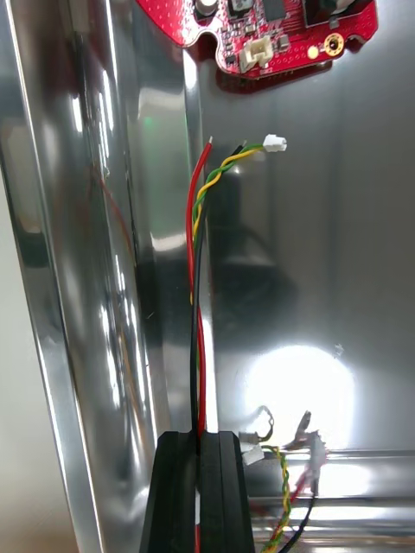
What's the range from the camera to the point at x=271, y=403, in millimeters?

144 millimeters

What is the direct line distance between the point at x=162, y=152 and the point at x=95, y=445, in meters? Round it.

0.11 meters

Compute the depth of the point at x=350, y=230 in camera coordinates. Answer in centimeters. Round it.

13 centimeters

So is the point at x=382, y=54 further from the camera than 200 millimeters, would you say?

no

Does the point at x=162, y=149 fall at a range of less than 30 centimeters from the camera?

yes

